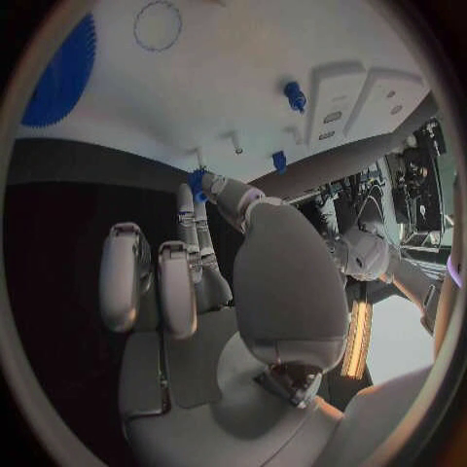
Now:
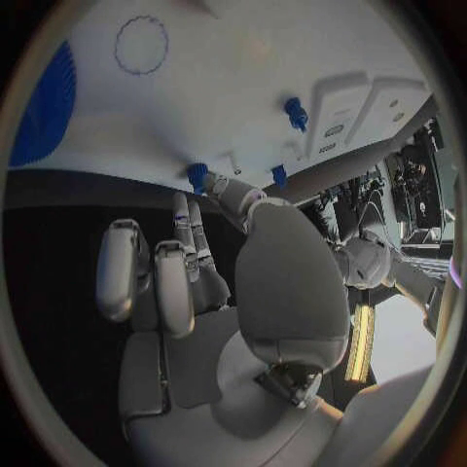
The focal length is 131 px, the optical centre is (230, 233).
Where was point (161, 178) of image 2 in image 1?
[164, 156]
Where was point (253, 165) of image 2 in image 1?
[253, 149]
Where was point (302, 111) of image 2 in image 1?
[300, 94]
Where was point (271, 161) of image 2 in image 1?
[272, 146]
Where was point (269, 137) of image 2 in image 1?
[269, 120]
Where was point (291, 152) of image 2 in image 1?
[291, 137]
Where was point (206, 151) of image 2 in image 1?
[208, 130]
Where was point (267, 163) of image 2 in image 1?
[267, 148]
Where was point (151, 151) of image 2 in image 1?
[156, 127]
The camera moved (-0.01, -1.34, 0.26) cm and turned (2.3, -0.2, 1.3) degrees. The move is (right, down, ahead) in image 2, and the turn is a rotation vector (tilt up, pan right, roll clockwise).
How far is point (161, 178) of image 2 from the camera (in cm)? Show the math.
Same point in image 1: (164, 156)
Lens distortion: too large to triangulate
Estimated depth ≈ 12.1 cm
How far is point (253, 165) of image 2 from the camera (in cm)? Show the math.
Same point in image 1: (253, 149)
Lens distortion: too large to triangulate
Estimated depth ≈ 16.3 cm
